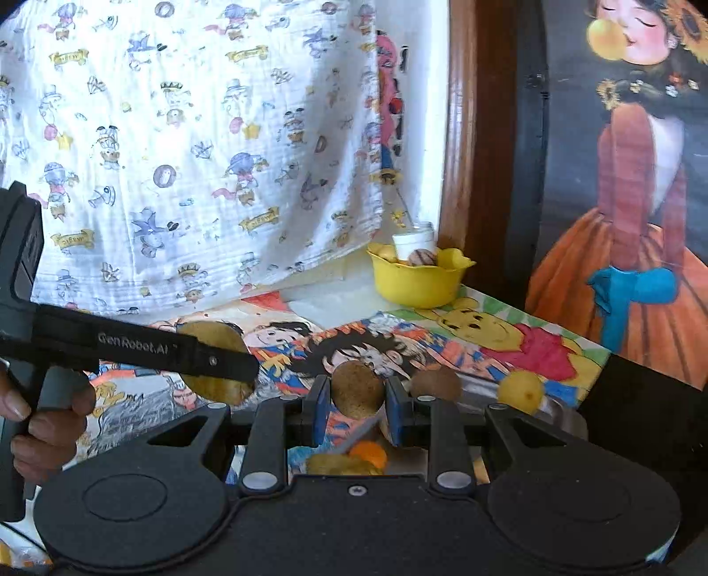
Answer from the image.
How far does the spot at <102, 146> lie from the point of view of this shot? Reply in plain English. In camera coordinates, the spot at <102, 146> has a depth of 31.8 centimeters.
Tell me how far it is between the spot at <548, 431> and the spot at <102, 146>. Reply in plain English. The spot at <548, 431> and the spot at <102, 146> sit about 53.7 centimeters from each other.
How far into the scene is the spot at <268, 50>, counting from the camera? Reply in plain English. The spot at <268, 50> is at a depth of 40.8 centimeters.
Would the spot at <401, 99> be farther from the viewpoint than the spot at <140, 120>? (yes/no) Yes.
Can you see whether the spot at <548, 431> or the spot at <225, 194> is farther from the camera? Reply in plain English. Between the spot at <548, 431> and the spot at <225, 194>, the object deeper in the scene is the spot at <225, 194>.
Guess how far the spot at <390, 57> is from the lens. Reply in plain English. The distance between the lens and the spot at <390, 57> is 57.3 centimeters.
